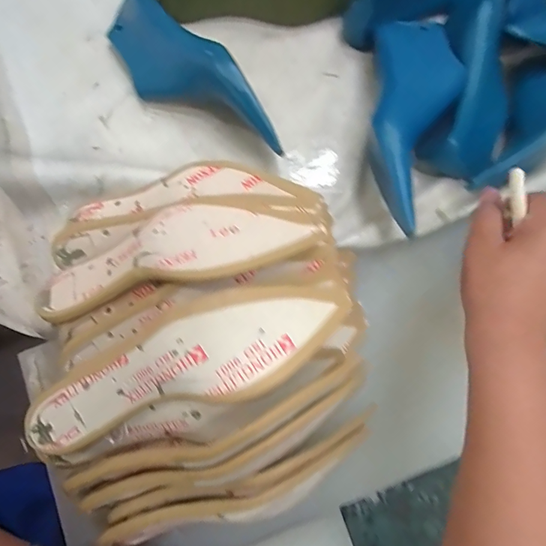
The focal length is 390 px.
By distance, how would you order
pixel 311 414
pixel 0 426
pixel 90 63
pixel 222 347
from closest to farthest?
pixel 222 347 → pixel 311 414 → pixel 90 63 → pixel 0 426

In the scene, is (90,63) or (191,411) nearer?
(191,411)

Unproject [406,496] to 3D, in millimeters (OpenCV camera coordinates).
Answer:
(139, 234, 407)

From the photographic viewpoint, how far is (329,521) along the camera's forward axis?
369mm

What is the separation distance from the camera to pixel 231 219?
0.29 m

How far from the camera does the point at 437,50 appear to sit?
16.10 inches

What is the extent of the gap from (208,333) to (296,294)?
0.07 metres

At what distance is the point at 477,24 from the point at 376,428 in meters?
0.43

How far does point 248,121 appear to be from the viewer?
15.67 inches

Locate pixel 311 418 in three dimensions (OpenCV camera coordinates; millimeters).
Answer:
(31, 119, 315)

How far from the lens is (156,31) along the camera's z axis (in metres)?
0.41

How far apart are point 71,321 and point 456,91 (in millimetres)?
427

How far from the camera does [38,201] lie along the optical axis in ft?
1.27

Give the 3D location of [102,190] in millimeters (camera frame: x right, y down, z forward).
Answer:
(-174, -84, 389)

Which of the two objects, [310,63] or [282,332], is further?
[310,63]

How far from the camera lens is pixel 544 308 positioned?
25.9cm

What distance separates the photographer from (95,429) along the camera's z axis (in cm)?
27.7

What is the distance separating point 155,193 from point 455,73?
0.33 meters

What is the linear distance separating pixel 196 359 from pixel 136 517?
0.17m

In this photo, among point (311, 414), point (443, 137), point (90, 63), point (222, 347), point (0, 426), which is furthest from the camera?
point (0, 426)

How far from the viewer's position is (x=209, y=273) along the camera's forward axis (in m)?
0.27

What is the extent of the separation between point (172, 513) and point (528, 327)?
0.30 meters

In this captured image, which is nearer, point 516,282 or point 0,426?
point 516,282
